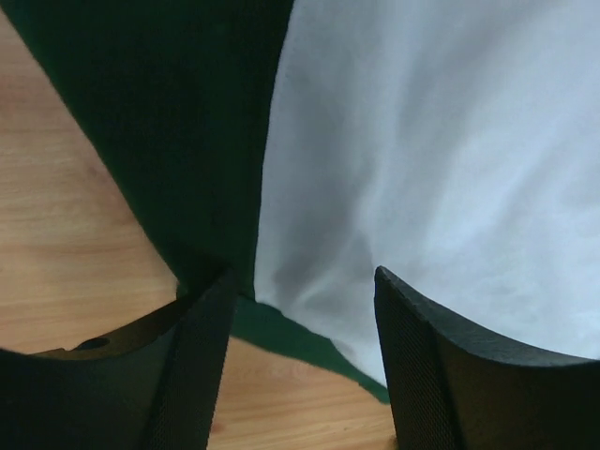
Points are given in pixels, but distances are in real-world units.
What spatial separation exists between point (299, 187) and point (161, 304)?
77mm

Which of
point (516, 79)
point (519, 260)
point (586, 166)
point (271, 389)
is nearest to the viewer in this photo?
point (516, 79)

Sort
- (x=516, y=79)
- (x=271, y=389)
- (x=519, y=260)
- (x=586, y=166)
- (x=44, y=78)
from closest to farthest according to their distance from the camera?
1. (x=44, y=78)
2. (x=516, y=79)
3. (x=586, y=166)
4. (x=519, y=260)
5. (x=271, y=389)

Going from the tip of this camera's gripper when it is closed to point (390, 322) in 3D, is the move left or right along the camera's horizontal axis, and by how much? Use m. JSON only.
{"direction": "right", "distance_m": 0.029}

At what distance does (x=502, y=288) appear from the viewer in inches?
7.90

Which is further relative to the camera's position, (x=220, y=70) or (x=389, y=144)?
(x=389, y=144)

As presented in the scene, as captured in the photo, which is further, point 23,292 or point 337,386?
point 337,386

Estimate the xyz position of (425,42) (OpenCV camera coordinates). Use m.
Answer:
(0.038, -0.059, 0.115)

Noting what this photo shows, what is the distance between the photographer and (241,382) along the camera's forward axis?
0.200 metres

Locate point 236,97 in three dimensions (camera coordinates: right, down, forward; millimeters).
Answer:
(-21, -40, 111)

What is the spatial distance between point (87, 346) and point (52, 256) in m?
0.073

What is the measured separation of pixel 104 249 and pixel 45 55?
0.065 metres

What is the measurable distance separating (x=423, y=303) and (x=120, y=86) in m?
0.106

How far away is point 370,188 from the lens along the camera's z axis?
0.143m

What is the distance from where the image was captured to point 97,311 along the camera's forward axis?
0.147 meters

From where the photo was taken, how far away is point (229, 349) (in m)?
0.180

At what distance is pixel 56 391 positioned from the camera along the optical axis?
48 mm

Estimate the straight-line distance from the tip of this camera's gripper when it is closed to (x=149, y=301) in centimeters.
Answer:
6.5

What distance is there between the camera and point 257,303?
0.542 ft

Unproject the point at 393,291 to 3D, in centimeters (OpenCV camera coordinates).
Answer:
(2.8, 2.0, 11.8)

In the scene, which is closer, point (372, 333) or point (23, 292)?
point (23, 292)

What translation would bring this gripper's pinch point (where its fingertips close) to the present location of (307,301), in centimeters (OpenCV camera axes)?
(0.2, 1.4, 2.4)

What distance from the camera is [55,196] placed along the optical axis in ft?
0.381

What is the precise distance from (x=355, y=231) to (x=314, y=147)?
0.143 ft

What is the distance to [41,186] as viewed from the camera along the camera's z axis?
113mm

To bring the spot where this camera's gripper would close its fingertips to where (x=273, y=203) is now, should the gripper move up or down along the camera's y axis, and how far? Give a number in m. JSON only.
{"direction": "up", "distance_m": 0.029}

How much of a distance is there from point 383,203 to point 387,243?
0.072 ft
